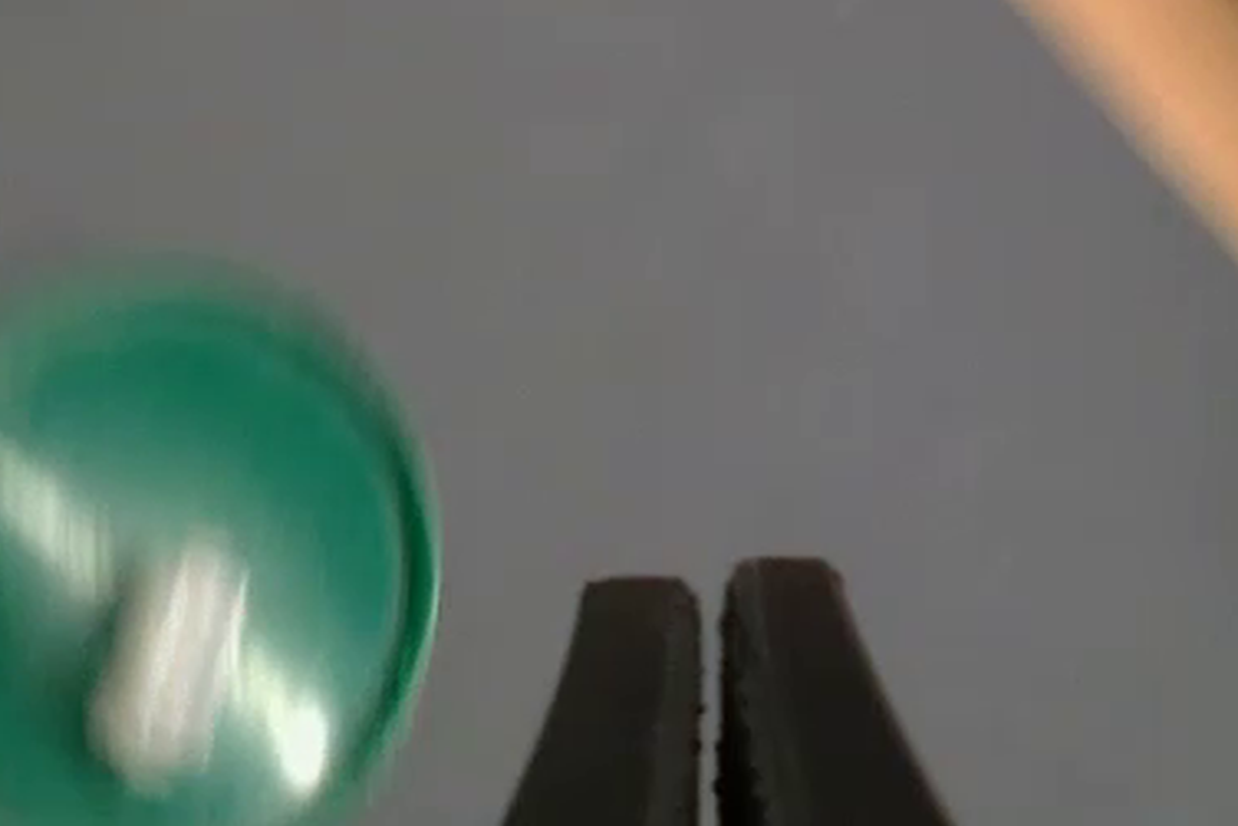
In real life, the one that is shorter in length out of the green lid and the white terminal is the white terminal.
The position of the green lid at 107,419, relative to the white terminal at 166,682 in the camera's left/right, up/down and forward/back directions, is 1.0 cm left, 3.7 cm up and 0.5 cm forward.
